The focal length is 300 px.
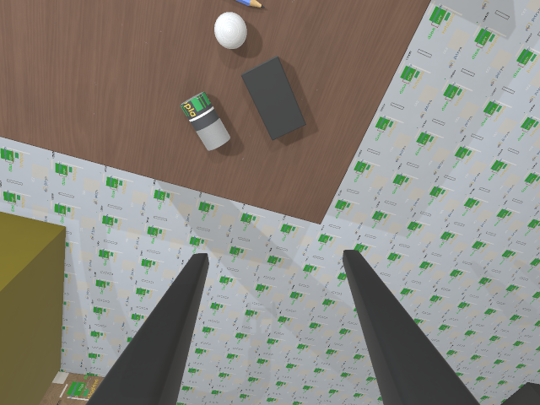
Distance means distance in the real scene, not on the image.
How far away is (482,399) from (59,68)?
2600 millimetres

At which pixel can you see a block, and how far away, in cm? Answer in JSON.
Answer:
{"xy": [273, 98], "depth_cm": 34.2}

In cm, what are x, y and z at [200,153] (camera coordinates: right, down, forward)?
(-9.2, -6.5, 39.7)

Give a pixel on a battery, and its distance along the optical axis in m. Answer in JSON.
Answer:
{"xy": [205, 121], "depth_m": 0.345}

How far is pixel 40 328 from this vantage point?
1.16 metres

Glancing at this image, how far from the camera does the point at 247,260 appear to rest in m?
1.25

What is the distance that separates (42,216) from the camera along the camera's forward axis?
1.10 m

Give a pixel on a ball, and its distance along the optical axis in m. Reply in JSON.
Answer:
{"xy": [230, 30], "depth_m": 0.302}

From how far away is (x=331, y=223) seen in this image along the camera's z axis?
118.0cm

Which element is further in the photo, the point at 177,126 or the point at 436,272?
the point at 436,272

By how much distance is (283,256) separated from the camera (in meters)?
1.25

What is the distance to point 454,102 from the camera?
978 millimetres

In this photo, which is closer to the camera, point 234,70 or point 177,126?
point 234,70

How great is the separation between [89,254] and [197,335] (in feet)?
2.05

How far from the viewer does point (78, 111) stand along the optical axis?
1.197 ft

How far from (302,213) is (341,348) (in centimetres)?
136.8

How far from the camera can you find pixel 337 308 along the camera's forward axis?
141.0 centimetres

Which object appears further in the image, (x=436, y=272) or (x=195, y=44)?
(x=436, y=272)

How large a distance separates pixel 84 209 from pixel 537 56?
159.7 cm

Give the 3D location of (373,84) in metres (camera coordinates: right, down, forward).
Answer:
(0.127, -0.145, 0.366)
